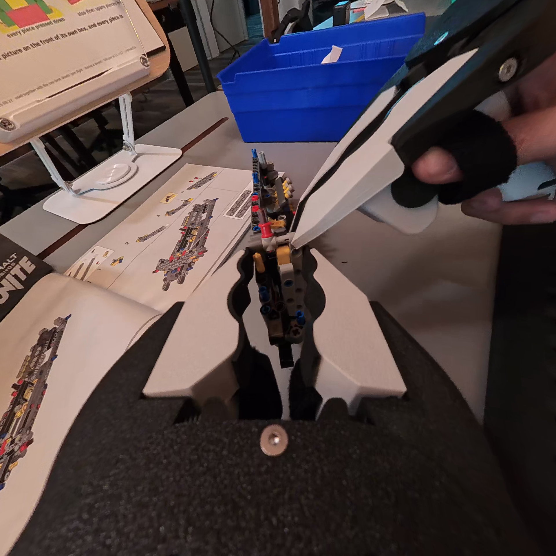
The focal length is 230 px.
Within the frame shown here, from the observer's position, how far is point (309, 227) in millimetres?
123

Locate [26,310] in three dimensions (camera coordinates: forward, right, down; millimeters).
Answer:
(253, -272, 35)

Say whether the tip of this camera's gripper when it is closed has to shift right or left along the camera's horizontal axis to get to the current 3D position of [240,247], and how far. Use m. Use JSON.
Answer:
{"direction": "left", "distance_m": 0.045}

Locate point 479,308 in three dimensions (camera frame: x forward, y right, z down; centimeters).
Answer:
(18.9, 16.4, 2.5)

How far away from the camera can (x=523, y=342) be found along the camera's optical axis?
15.5 cm

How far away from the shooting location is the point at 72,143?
4.927 ft

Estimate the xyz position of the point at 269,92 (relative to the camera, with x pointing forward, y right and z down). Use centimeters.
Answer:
(34.7, -1.2, -27.6)

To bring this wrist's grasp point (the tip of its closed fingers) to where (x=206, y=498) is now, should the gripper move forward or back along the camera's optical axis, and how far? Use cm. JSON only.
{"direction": "back", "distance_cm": 11.1}

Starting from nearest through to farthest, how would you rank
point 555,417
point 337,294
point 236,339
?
point 236,339 → point 337,294 → point 555,417

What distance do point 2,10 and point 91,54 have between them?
2.87 inches

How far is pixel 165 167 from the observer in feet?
1.381

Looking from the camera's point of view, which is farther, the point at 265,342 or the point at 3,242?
the point at 3,242

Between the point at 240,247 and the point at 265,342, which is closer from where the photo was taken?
the point at 265,342

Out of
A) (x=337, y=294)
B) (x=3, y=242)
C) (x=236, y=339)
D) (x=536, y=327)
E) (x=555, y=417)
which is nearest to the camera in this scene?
(x=236, y=339)

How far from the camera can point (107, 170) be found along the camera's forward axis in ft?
1.416

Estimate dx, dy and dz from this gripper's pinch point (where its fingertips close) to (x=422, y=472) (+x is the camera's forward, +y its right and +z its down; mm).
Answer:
(-107, 28, 52)

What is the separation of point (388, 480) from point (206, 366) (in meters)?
0.050

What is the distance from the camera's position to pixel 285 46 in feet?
1.483

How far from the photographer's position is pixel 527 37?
72 millimetres

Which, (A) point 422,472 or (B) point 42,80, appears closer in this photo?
(A) point 422,472

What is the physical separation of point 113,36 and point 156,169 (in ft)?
0.549

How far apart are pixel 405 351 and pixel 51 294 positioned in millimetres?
344

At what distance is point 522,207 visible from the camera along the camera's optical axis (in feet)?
0.439

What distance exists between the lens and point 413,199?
119mm

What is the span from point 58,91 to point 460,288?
0.482m

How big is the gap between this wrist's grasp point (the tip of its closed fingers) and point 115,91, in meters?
0.362

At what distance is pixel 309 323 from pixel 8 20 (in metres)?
0.441
